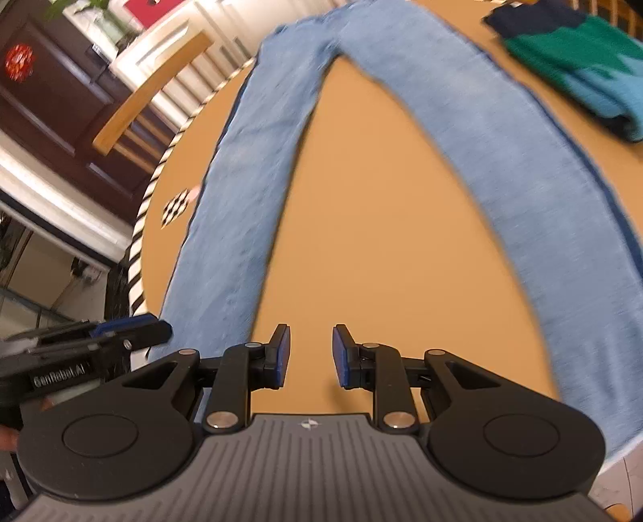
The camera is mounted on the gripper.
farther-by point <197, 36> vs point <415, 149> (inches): 14.0
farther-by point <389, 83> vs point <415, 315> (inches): 4.9
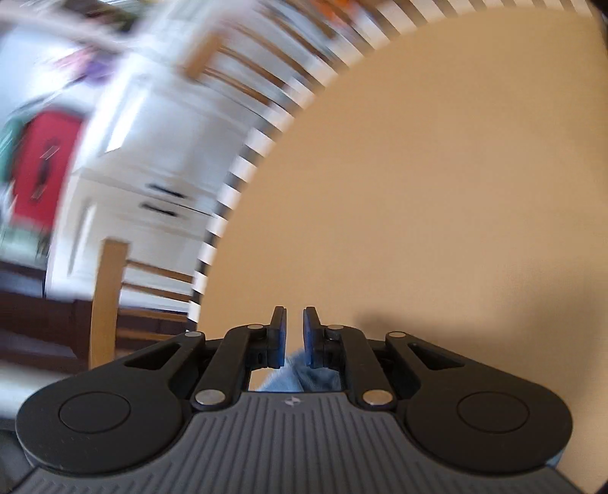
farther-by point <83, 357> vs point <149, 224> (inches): 18.1
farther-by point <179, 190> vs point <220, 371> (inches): 34.0
